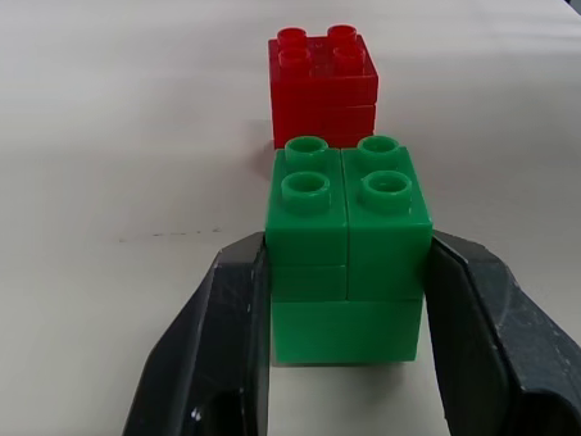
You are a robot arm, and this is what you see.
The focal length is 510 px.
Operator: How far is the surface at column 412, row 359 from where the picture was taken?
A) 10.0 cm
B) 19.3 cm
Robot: A) 10.0 cm
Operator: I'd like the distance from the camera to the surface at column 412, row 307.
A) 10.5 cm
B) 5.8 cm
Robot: A) 10.5 cm
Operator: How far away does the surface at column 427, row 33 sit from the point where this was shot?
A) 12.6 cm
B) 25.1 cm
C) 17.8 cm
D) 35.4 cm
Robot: B) 25.1 cm
